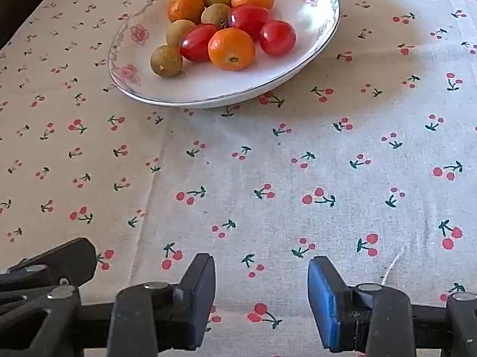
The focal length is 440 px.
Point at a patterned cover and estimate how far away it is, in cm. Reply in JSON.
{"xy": [450, 149], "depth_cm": 25.6}
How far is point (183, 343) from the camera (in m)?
0.092
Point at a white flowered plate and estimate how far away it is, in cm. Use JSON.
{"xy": [306, 0], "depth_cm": 34.9}
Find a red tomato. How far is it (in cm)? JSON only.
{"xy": [276, 37], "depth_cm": 31.0}
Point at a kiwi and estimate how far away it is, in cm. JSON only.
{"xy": [165, 61], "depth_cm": 32.2}
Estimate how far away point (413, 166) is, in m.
0.255
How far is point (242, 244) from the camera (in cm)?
25.0
